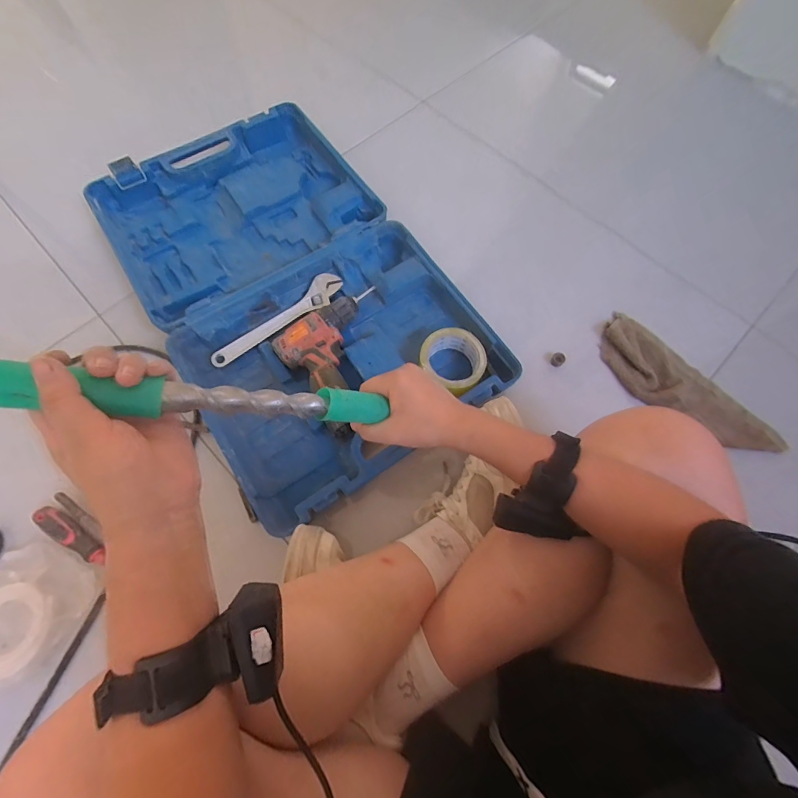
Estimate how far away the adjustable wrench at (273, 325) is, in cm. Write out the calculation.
Edge pixels: (218, 368), (339, 277)
Physical span across the line of sight: about 25.2 cm
Apparent span = sqrt((339 - 218)^2 + (368 - 277)^2) = 151 px
Focal length: about 390 px
Distance = focal length * physical span / apparent span = 390 * 25.2 / 151 = 65.1 cm
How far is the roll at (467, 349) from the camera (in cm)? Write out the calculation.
Edge pixels: (429, 335), (480, 380)
Physical span across the line of sight: about 10.5 cm
Apparent span = sqrt((480 - 429)^2 + (380 - 335)^2) = 68 px
Distance = focal length * physical span / apparent span = 390 * 10.5 / 68 = 60.2 cm
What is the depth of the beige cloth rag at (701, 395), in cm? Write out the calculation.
Edge pixels: (611, 315), (783, 452)
Physical span across the line of sight: about 35.5 cm
Apparent span = sqrt((783 - 611)^2 + (452 - 315)^2) = 220 px
Distance = focal length * physical span / apparent span = 390 * 35.5 / 220 = 62.9 cm
